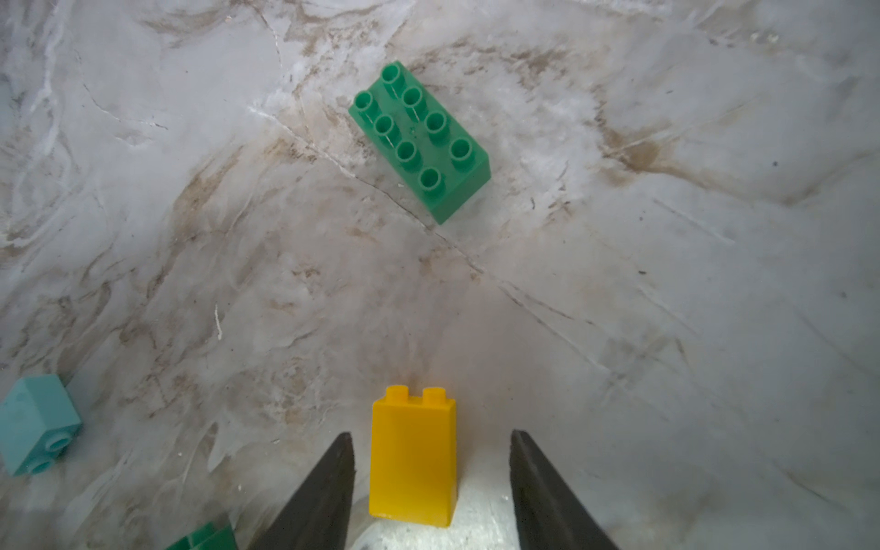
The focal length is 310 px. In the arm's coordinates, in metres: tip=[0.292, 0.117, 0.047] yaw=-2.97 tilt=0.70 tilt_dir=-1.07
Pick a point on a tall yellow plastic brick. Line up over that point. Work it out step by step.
Tall yellow plastic brick: pixel (414, 484)
Spot straight below the gripper: (449, 431)
Error right in the image: about -0.014 m
Error up in the image: about -0.019 m
Image right, in the arm's axes = (cos(yaw), sin(yaw)) = (cos(-2.97), sin(-2.97)) = (-0.985, -0.171)
Image up, in the arm's axes = (-sin(yaw), cos(yaw)) = (0.171, -0.985)
Move = error right * image right + error up * image up = -0.014 * (-0.985, -0.171) + (-0.019) * (0.171, -0.985) = (0.011, 0.021) m
Goal = tip + move = (0.292, 0.117) + (0.011, 0.021) = (0.303, 0.138) m
Distance to move = sqrt(0.011^2 + 0.021^2) = 0.024 m
Lined up before the move (within 0.02 m)? 0.024 >= 0.02, so no
